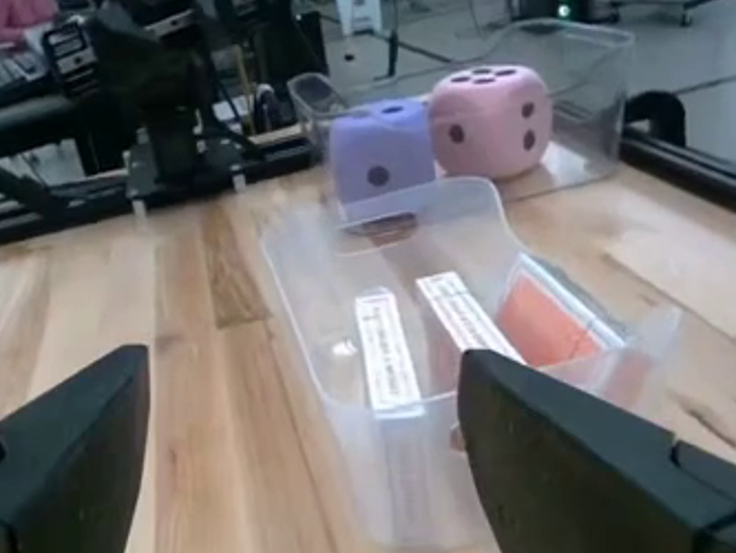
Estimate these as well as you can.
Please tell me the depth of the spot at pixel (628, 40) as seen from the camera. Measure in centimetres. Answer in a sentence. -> The distance from the camera to the spot at pixel (628, 40) is 58.2 cm.
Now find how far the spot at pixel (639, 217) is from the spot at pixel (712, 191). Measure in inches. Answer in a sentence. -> The real-world distance between the spot at pixel (712, 191) and the spot at pixel (639, 217) is approximately 2.1 in.
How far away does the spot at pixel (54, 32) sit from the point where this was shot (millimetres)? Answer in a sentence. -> Seen from the camera, the spot at pixel (54, 32) lies at a depth of 528 mm.
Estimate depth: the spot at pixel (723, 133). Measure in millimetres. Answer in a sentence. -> The camera is separated from the spot at pixel (723, 133) by 3100 mm.
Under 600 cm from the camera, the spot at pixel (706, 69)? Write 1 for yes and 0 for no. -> 1
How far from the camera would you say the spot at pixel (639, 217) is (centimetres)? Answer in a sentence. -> The spot at pixel (639, 217) lies at roughly 55.4 cm from the camera.
